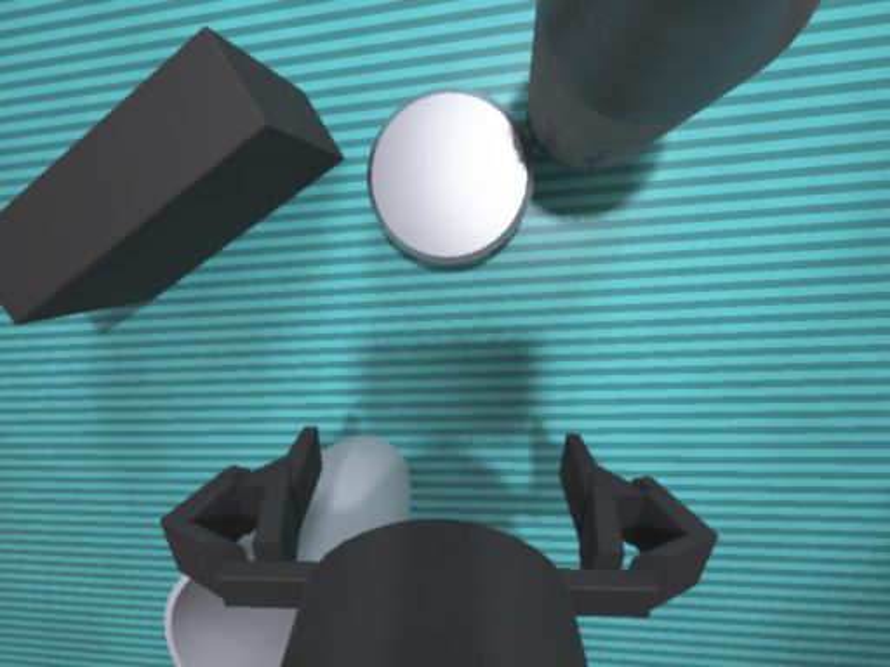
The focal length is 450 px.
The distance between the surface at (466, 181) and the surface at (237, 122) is 4.1 in.
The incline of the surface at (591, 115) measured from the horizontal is 90 degrees.
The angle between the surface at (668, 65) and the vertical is 29 degrees.
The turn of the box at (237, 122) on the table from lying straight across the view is 32 degrees.
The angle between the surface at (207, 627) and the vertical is 0 degrees.
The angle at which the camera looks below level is 75 degrees.
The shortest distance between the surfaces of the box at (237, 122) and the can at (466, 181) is 0.9 in.
